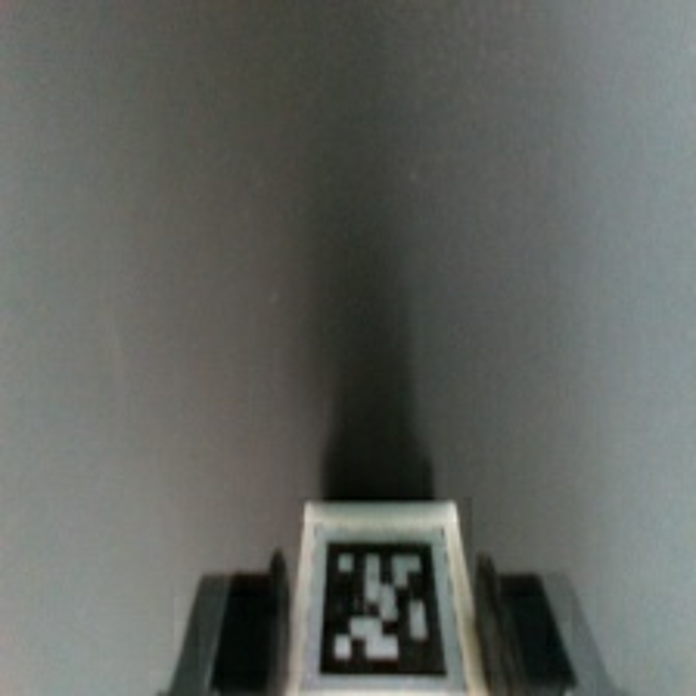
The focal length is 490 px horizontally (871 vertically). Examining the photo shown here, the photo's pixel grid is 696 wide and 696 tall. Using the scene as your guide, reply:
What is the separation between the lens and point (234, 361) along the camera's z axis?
121mm

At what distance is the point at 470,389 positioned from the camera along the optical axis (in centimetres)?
11.9

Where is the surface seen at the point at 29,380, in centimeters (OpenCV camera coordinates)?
(-8.1, 0.5, 12.3)

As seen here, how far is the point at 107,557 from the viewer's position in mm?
132

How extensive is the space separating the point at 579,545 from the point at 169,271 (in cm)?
10.9

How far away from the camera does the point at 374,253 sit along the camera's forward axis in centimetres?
11.3

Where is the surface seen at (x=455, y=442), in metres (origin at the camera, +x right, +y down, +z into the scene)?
(0.025, 0.014, 0.122)

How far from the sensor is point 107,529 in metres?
0.13

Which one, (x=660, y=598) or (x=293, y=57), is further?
(x=660, y=598)

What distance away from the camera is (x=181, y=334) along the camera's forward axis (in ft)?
0.39

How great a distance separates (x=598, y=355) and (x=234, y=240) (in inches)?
3.42

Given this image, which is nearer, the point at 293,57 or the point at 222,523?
the point at 293,57

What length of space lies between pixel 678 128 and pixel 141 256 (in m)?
0.12

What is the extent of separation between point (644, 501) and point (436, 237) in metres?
0.07

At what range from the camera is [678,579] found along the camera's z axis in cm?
12.7

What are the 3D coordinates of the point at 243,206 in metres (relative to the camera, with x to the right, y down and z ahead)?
(-0.025, -0.018, 0.113)

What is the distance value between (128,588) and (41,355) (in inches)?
1.62

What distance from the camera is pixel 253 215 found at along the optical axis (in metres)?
0.11

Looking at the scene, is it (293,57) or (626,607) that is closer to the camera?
(293,57)

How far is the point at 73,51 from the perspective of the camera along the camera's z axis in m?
0.11
